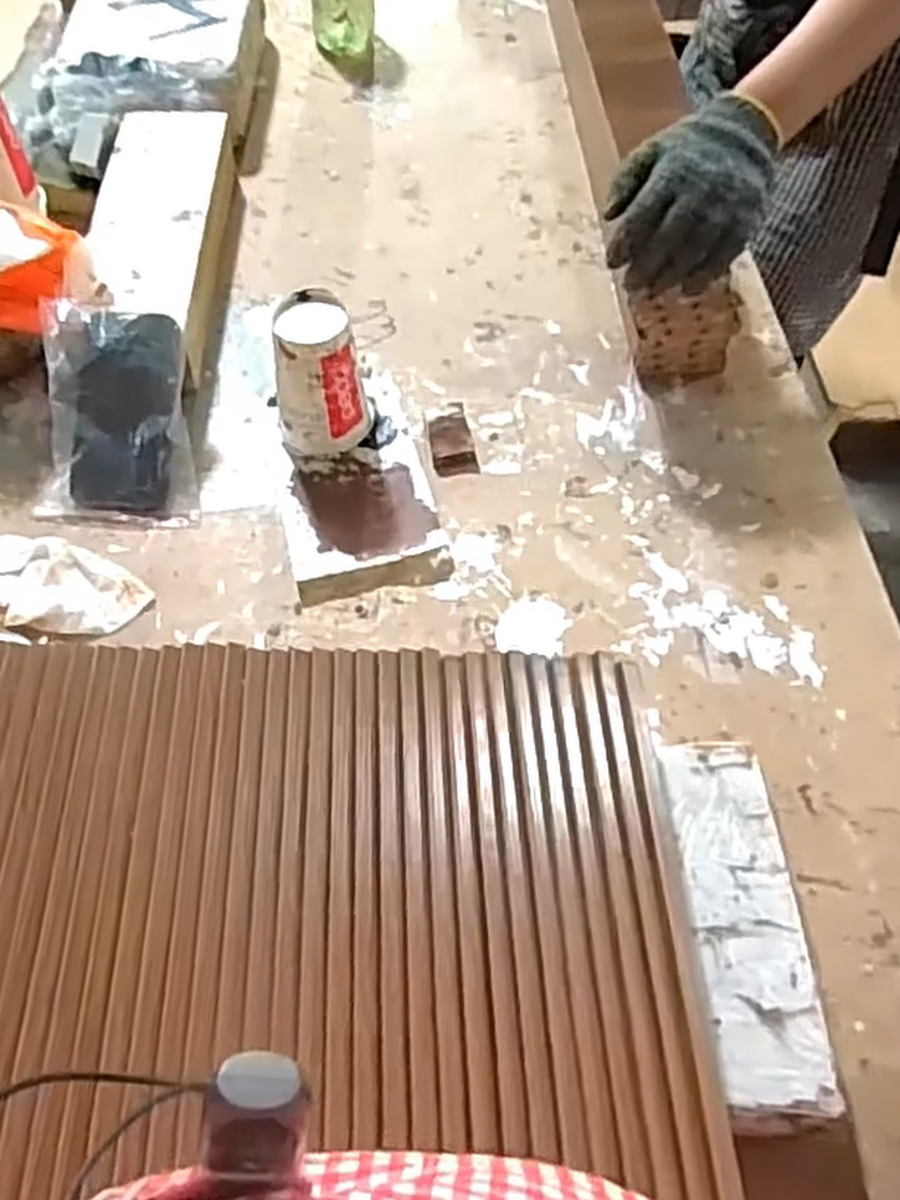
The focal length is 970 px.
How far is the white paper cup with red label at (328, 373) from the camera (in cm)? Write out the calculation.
Edges: (298, 290), (337, 457)
Real size ≈ 14.3 cm
Size in the image = √((337 - 298)² + (457 - 290)²) = 171 px
Distance from the camera = focal length × real size / size in the image = 970 × 14.3 / 171 = 81.1 cm
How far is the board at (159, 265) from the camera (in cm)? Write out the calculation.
Edges: (228, 116), (184, 375)
Real size ≈ 26.2 cm
Size in the image = √((228 - 184)² + (375 - 116)²) = 263 px
Distance from the camera = focal length × real size / size in the image = 970 × 26.2 / 263 = 96.6 cm
